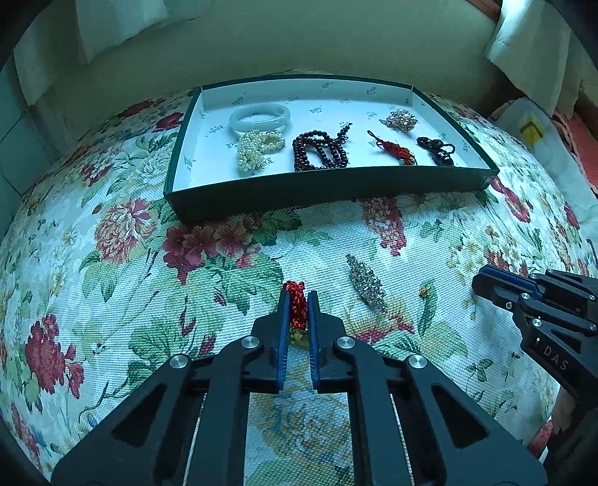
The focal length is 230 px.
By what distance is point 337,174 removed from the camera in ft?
0.494

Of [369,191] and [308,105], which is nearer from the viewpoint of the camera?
[369,191]

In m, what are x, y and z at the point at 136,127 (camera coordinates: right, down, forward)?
(-0.274, -0.193, 0.283)

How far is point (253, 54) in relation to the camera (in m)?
0.369

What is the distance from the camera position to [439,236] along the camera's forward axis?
16.8 cm

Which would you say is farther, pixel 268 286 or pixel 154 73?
pixel 154 73

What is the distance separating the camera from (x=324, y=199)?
6.84 inches

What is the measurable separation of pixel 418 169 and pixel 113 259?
0.256 m

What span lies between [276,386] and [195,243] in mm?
120

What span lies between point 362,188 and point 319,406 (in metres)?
0.153

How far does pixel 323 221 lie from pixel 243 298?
79mm

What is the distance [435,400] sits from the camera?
46 mm

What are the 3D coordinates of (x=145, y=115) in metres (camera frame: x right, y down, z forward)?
(-0.280, -0.231, 0.306)

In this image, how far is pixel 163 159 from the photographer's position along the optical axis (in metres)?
0.204

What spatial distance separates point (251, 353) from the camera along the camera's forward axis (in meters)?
0.074

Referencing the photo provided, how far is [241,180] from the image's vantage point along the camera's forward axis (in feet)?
0.448

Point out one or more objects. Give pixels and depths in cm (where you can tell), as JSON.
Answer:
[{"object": "red knotted cord charm", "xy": [296, 299]}, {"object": "rhinestone clip", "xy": [366, 282], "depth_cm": 13.7}]

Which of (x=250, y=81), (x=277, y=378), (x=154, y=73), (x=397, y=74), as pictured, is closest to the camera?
(x=277, y=378)
